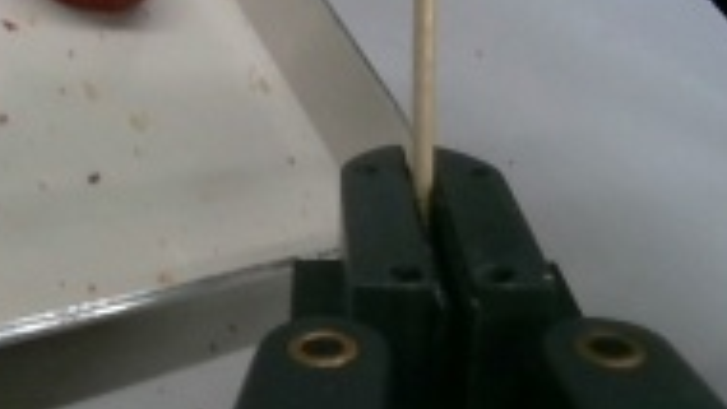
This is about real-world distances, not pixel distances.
spatial distance the spot at (32, 334) to the spot at (357, 139): 9.3 cm
camera-to-spot at (32, 334) distance: 10.4 cm
depth of the spot at (472, 97): 24.2 cm
the spot at (679, 36) farther than the spot at (258, 13) by: 19.3 cm
